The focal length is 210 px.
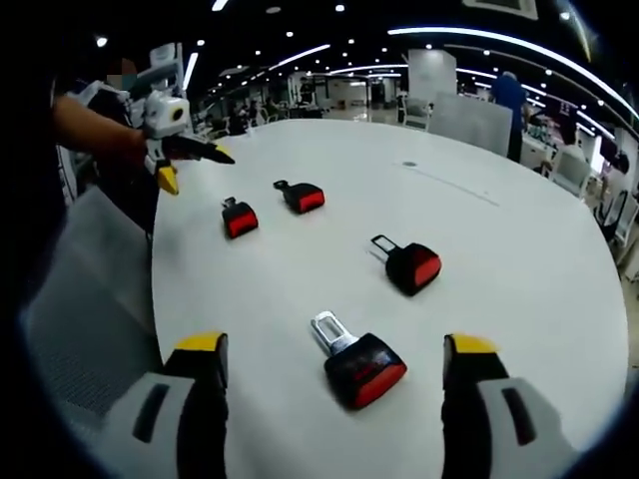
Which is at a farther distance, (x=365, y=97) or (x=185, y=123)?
(x=365, y=97)

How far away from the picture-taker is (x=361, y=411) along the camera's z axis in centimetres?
12.1

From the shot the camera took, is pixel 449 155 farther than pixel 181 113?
Yes

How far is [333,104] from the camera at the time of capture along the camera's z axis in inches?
209.37

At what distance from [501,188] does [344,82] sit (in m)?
6.565

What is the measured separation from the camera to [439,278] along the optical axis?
21.1cm

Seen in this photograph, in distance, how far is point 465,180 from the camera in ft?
1.367

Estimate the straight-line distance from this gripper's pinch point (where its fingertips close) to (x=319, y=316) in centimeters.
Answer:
6.5

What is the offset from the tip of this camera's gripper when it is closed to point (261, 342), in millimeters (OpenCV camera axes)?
(-65, 28, 47)

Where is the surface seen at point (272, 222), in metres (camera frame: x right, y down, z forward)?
(-0.088, -0.037, 0.325)

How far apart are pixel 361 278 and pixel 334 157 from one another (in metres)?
0.446

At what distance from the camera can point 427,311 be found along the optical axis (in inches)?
7.17

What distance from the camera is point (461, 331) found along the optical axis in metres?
0.158

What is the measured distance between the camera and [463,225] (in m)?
0.282

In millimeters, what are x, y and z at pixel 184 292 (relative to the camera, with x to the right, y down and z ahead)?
(-185, 62, 222)

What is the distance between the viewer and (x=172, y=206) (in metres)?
0.448

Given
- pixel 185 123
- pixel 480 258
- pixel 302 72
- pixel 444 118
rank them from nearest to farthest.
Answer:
pixel 480 258 → pixel 185 123 → pixel 444 118 → pixel 302 72

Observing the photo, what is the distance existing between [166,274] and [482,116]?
1298 mm

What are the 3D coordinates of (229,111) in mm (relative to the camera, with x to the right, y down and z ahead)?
(-3062, -4179, 5074)

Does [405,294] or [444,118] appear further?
[444,118]

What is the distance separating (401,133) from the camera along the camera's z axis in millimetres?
855

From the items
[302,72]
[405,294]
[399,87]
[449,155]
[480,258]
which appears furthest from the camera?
[302,72]

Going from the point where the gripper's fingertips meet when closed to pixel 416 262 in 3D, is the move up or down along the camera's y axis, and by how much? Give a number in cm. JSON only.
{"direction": "up", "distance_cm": 4.4}

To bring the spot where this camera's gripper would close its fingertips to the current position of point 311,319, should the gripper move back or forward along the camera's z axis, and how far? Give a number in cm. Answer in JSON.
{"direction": "forward", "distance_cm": 6.5}

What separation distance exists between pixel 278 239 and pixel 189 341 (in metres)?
0.215

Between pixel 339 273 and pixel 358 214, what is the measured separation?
4.96 inches

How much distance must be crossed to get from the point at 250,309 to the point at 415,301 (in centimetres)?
17.0
